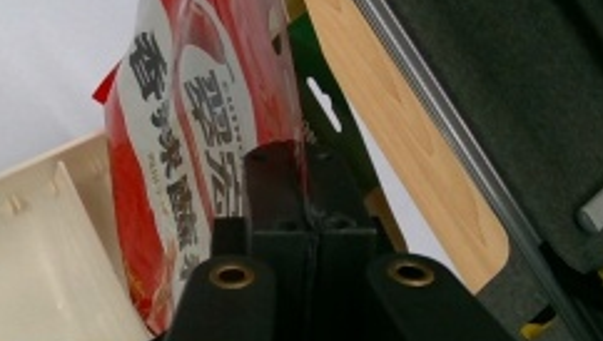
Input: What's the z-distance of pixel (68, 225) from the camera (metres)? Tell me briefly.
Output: Pixel (68, 225) lies at roughly 0.305 m from the camera.
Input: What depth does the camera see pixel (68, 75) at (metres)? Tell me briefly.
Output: Pixel (68, 75) sits 0.330 m from the camera.
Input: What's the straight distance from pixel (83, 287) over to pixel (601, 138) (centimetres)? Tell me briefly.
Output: The actual distance between pixel (83, 287) and pixel (601, 138) is close to 159.4 cm.
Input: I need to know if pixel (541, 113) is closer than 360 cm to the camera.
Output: yes
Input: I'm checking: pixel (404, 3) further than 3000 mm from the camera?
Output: no
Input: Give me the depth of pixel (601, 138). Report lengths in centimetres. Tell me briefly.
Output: The depth of pixel (601, 138) is 157.7 cm.
